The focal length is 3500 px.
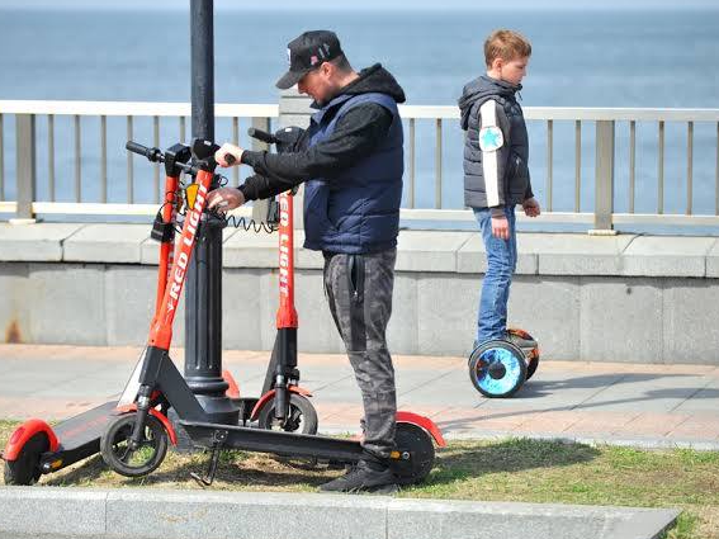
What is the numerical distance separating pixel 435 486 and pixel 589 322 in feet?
22.4

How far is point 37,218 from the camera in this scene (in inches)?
952

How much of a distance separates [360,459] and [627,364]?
6994mm

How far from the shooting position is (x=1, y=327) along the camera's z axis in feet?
76.8

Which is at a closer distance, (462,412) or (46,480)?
(46,480)

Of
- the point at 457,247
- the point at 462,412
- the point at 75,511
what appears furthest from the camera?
the point at 457,247

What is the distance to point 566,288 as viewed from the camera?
21.7 meters

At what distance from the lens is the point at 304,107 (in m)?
22.6

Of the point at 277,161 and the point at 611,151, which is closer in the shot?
the point at 277,161

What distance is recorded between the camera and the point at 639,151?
2393 inches

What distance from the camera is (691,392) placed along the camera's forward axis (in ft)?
64.4

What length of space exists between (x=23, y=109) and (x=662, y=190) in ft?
14.5

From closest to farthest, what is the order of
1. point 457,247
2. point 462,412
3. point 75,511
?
point 75,511
point 462,412
point 457,247

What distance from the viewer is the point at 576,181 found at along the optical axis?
22933 mm

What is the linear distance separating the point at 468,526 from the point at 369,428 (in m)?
1.32

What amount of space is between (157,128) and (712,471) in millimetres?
8708

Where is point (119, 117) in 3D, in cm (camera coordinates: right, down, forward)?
(-161, -103, 2357)

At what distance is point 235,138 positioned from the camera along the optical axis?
23.4m

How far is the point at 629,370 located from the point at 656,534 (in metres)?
8.23

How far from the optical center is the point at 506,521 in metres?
13.4

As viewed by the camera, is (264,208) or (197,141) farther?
(264,208)

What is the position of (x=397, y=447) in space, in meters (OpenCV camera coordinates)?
(0.16, 0.75, 14.80)

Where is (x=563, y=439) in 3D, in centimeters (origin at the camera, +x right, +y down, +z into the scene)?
(98, 81, 1676)
